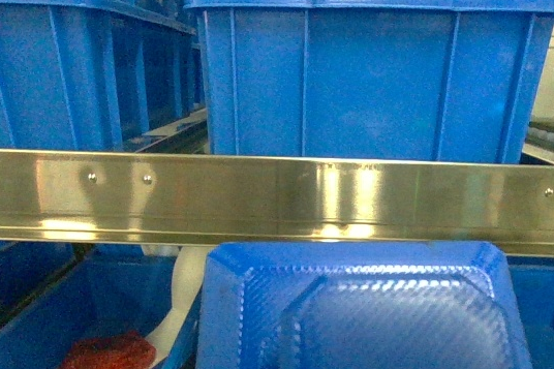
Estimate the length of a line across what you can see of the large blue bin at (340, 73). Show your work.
Actual span: about 30.9 cm
Edges: (205, 70), (537, 79)
Apparent span = sqrt((537 - 205)^2 + (79 - 70)^2) = 332 px
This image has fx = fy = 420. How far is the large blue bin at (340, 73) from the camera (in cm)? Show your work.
Depth = focal length * actual span / apparent span = 420 * 30.9 / 332 = 39.1 cm
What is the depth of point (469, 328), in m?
0.06
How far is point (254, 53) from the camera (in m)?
0.37
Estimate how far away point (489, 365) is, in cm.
6.3
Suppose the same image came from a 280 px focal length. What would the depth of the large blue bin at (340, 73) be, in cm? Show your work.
Depth = focal length * actual span / apparent span = 280 * 30.9 / 332 = 26.1 cm
